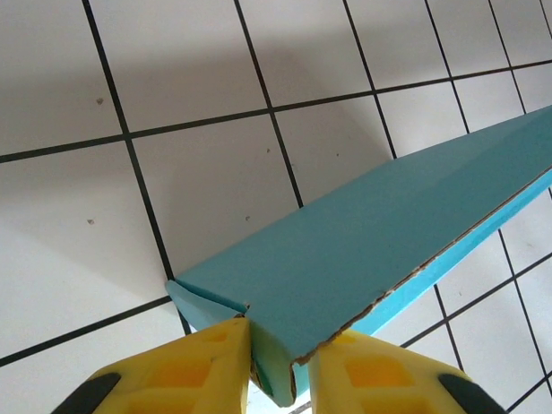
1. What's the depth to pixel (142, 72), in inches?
~8.7 in
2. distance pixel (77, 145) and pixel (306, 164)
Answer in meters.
~0.149 m
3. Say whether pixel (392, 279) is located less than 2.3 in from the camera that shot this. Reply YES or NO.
NO
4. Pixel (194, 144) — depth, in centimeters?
~22.8 cm
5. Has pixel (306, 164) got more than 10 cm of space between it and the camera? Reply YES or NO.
YES
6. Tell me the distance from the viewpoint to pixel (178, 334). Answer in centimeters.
~20.9 cm
